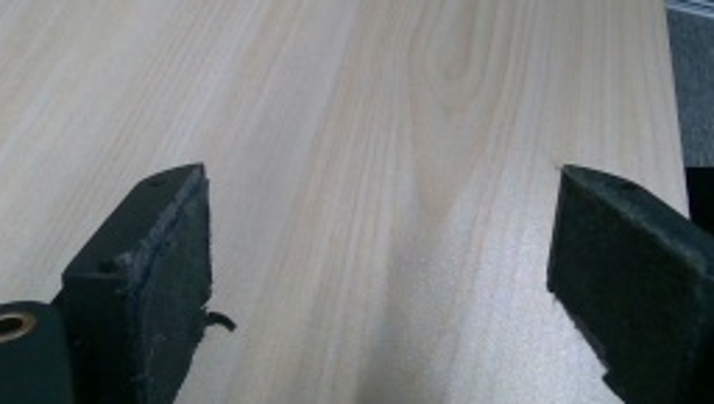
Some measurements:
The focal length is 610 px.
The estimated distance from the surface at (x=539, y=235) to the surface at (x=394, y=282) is 4.3 cm.
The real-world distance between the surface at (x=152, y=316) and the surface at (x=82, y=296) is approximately 0.9 cm.
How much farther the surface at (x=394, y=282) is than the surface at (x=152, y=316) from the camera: 8.0 cm.
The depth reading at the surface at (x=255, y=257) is 15.3 cm.
